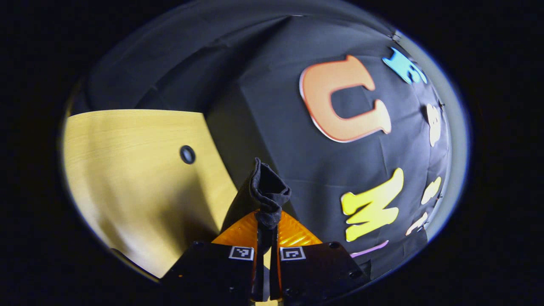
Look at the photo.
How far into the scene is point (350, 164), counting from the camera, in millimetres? 335 mm
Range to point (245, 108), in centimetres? 34.6 cm
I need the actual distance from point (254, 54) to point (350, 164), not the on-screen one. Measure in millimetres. 454 mm
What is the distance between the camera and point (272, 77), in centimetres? 31.7 cm
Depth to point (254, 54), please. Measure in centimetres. 29.1 cm
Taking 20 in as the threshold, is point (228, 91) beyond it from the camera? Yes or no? no
